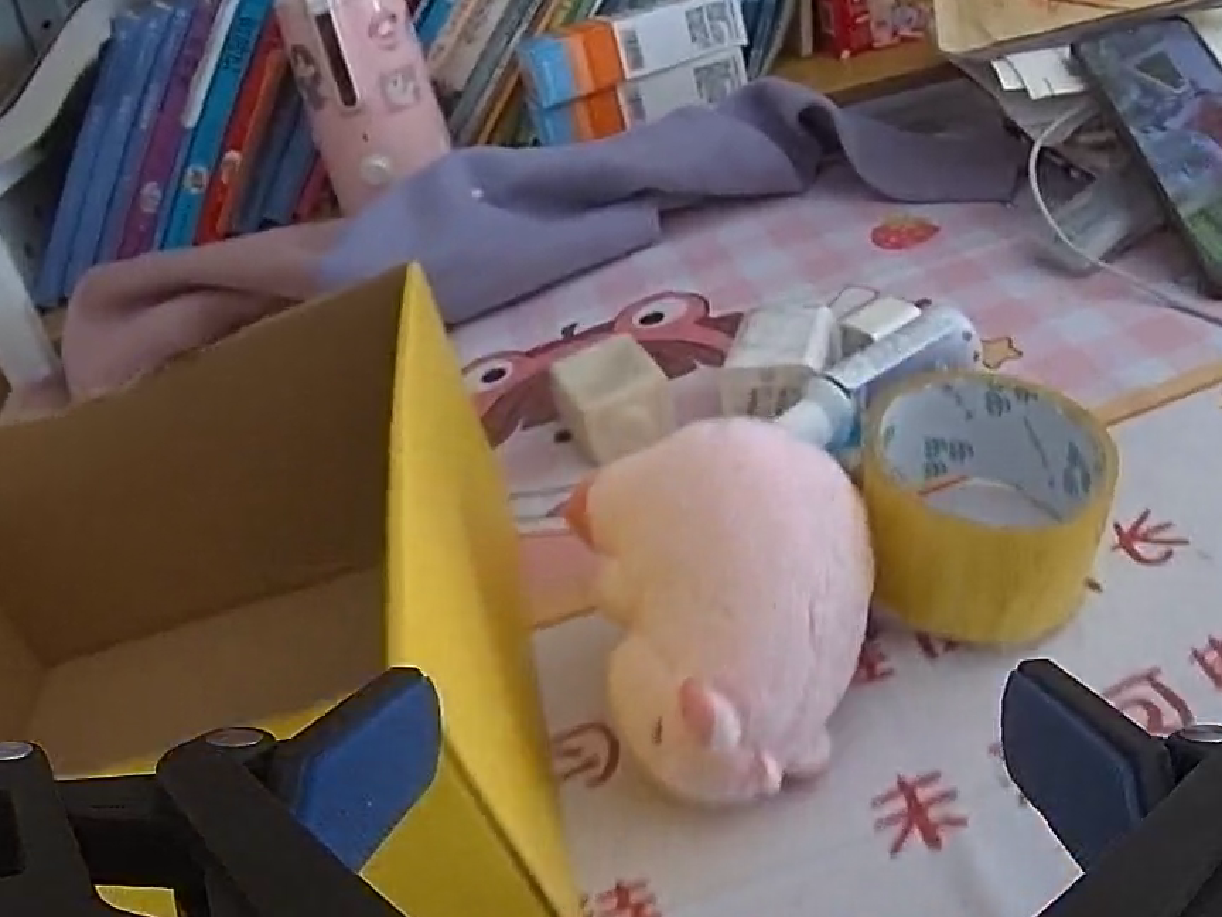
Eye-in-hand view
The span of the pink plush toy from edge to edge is 0.07 m.
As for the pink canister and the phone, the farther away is the pink canister.
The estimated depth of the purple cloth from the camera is 0.61 m.
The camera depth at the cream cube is 0.43 m.
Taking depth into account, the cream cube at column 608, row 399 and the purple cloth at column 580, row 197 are 0.22 m apart.
